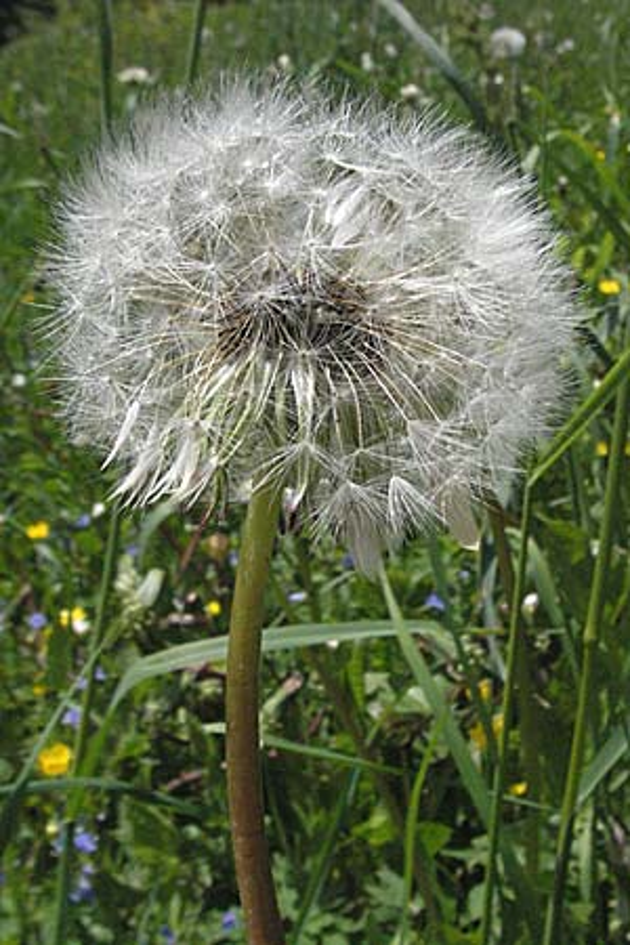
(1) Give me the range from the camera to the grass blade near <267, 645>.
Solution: 29.6 cm
